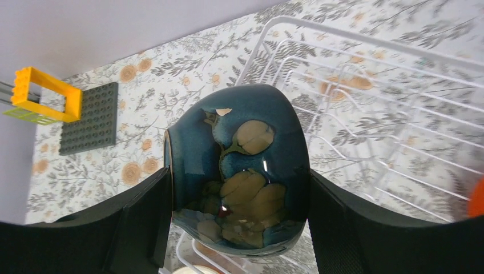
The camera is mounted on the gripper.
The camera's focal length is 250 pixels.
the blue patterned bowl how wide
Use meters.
0.072
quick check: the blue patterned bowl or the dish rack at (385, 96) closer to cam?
blue patterned bowl
